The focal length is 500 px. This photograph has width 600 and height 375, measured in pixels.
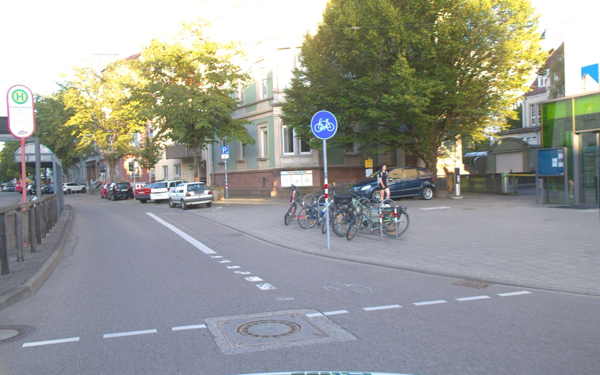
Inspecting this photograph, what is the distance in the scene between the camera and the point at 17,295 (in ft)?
22.4

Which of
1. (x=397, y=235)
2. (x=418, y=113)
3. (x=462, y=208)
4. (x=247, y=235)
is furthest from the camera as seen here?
(x=418, y=113)

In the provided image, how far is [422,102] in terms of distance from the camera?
73.9 ft

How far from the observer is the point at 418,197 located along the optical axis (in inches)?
1049

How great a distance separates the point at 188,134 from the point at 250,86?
207 inches

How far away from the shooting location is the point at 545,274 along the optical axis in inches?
313

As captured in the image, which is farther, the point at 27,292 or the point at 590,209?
the point at 590,209

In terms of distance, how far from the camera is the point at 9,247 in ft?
26.7

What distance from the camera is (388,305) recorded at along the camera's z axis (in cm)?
656

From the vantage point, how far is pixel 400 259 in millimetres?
9615

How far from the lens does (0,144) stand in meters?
14.5

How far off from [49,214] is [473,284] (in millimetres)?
12129

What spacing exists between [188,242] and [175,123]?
18382mm

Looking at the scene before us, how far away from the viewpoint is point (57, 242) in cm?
1295

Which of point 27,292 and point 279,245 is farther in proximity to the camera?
point 279,245

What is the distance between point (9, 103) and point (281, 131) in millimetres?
21376

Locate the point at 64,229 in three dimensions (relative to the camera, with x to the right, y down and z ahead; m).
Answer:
(-7.90, 1.42, 16.58)

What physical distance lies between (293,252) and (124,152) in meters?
46.2

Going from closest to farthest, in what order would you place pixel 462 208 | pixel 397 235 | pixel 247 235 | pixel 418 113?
pixel 397 235 → pixel 247 235 → pixel 462 208 → pixel 418 113

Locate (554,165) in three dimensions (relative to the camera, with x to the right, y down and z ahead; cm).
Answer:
(939, -69, 1899)

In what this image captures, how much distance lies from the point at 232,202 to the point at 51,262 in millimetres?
22143

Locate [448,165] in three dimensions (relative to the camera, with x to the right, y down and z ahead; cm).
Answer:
(1131, -140, 3968)

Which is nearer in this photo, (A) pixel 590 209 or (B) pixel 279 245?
(B) pixel 279 245
